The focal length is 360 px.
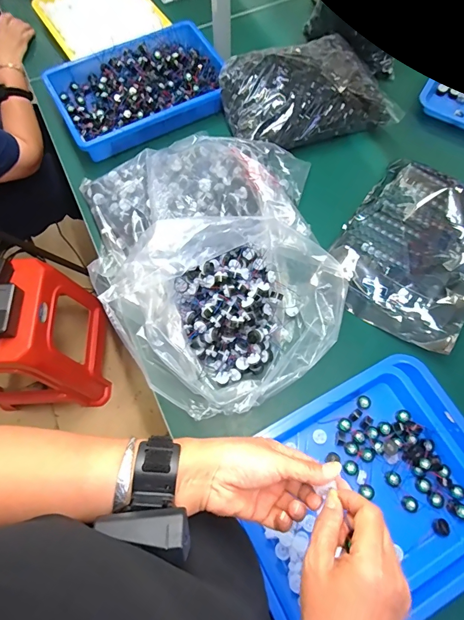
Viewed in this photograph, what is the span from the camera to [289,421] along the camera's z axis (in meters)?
0.563

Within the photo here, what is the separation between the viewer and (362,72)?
773 millimetres

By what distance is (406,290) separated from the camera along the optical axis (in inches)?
25.41

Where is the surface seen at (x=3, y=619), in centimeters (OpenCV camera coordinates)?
(-9.9, 13.4, 15.8)

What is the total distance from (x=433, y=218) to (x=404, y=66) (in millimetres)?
440

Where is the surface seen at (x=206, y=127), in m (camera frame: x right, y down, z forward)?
(-0.060, -0.430, 0.859)

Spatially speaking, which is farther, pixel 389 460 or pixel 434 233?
pixel 434 233

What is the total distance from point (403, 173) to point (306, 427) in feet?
1.744

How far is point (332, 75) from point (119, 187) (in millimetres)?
479

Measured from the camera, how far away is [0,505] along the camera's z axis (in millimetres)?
256

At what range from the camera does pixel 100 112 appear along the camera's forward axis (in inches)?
31.45

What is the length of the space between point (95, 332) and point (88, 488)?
997 mm

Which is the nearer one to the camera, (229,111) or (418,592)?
(418,592)

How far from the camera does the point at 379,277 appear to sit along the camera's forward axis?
0.660 meters

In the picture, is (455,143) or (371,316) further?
(455,143)

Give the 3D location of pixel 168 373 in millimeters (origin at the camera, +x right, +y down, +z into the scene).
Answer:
(-102, 102, 583)

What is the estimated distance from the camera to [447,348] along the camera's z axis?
58.7 cm

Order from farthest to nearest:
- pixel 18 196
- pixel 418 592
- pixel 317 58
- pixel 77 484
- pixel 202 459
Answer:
pixel 18 196, pixel 317 58, pixel 418 592, pixel 202 459, pixel 77 484

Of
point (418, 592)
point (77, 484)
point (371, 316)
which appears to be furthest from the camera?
point (371, 316)

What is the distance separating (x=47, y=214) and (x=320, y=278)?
0.895 metres

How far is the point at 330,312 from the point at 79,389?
0.965 metres

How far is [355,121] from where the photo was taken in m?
0.778

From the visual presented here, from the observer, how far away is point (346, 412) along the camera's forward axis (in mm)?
590
